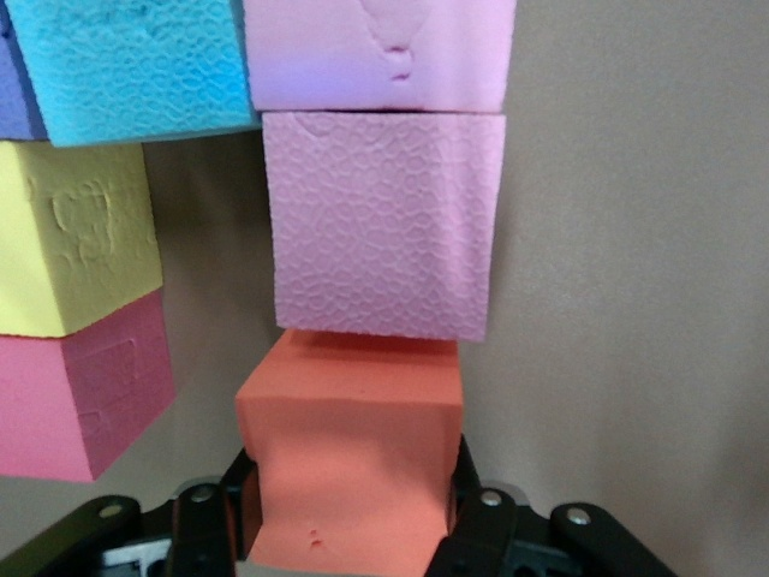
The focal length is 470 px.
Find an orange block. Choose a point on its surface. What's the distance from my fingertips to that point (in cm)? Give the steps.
Where the fingertips would meet: pixel (359, 469), depth ≈ 16.4 cm
Orange block: pixel (351, 417), depth ≈ 12.6 cm
Ahead = object depth - fingertip depth = 12.6 - 16.4 = -3.8 cm
Right of the fingertips ≈ 0.0 cm
Down from the fingertips ≈ -2.9 cm
Total distance = √(ahead² + right² + down²) = √((-3.8)² + 0.0² + (-2.9)²) = 4.8 cm
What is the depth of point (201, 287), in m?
0.203
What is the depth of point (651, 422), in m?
0.194
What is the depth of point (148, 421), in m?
0.204
